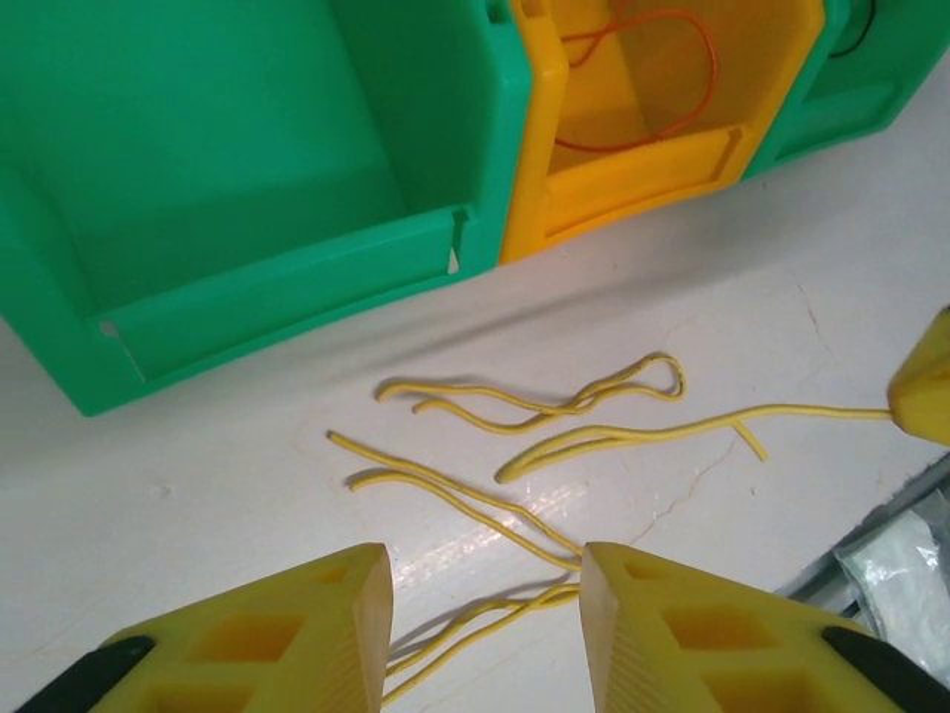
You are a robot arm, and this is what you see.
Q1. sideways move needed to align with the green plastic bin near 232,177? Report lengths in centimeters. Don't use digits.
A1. left by eight centimetres

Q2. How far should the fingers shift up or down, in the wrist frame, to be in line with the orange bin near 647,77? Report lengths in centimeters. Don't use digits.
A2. up by seven centimetres

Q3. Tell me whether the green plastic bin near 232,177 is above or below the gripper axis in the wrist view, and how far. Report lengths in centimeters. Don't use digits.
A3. up by four centimetres

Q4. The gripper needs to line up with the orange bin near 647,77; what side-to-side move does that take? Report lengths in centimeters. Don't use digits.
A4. right by seven centimetres

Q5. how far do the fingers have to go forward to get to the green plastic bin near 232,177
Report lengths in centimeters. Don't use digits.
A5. twelve centimetres

